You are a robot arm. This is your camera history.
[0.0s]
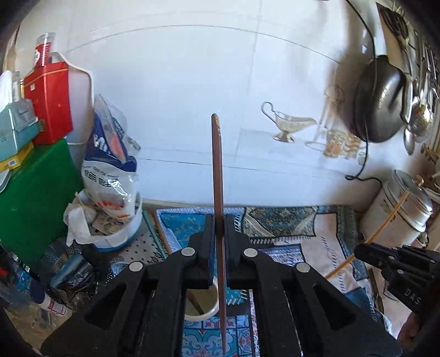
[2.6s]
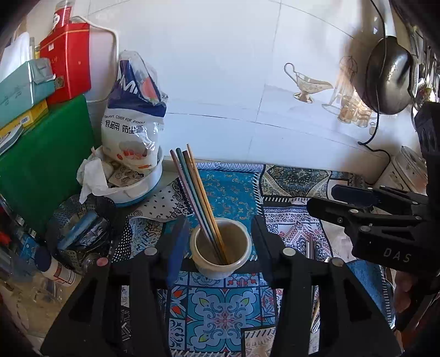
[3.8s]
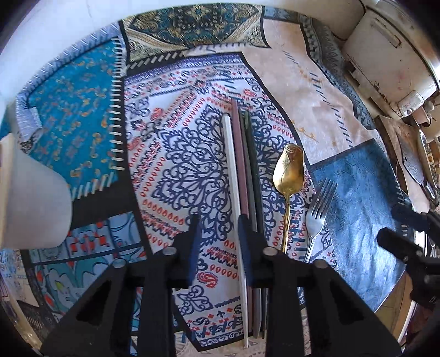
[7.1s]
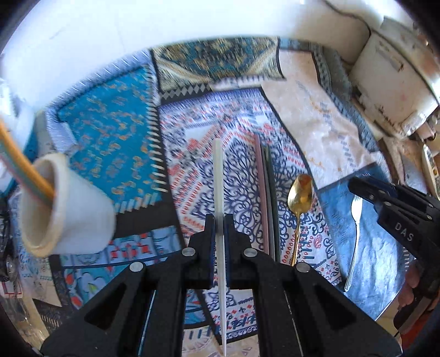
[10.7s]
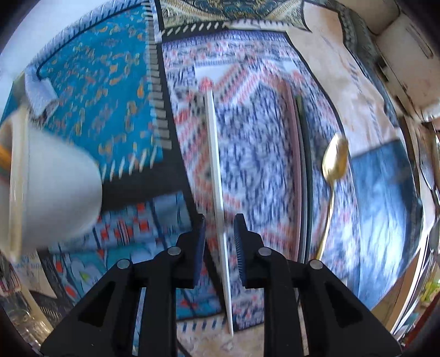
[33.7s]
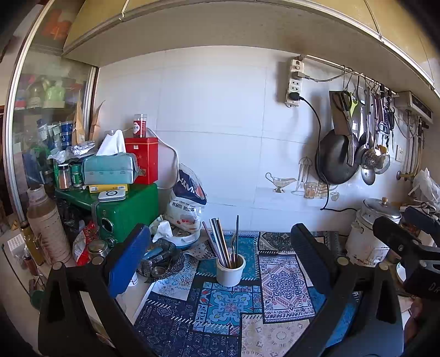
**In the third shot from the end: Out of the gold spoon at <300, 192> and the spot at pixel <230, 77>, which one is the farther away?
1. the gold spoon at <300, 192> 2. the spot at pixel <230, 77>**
2

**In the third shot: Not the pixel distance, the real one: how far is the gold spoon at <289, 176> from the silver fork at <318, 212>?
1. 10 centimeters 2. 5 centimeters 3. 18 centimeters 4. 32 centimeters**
2

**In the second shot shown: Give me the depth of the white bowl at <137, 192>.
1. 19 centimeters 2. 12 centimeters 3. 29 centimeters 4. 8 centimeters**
3

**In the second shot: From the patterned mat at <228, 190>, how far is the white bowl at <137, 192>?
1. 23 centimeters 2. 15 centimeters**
1

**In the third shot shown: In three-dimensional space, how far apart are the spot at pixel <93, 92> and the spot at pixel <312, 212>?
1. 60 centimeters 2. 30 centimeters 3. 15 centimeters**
2

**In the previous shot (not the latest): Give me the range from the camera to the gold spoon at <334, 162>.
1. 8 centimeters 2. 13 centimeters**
2

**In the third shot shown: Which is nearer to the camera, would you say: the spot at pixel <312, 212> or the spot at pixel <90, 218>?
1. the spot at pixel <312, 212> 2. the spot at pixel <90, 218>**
2

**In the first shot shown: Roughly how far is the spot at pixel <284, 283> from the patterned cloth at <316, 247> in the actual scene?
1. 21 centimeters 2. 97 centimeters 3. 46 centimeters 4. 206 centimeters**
3

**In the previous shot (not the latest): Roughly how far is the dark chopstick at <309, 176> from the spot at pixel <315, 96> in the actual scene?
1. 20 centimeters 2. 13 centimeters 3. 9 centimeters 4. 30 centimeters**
3

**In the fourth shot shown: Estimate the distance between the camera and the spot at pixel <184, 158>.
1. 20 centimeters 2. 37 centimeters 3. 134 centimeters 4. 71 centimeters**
1

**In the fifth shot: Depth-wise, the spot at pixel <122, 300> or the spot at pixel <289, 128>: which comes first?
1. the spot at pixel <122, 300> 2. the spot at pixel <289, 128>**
1

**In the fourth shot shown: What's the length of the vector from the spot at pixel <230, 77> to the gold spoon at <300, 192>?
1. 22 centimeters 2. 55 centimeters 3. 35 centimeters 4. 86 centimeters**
1

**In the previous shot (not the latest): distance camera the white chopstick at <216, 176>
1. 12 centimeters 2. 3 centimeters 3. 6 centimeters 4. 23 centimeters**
1

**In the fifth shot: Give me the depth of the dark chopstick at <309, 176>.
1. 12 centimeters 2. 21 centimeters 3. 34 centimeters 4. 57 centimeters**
1

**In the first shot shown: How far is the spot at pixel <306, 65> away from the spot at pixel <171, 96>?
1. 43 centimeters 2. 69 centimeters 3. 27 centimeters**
3

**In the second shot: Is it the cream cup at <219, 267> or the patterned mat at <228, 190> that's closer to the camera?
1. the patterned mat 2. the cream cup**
2

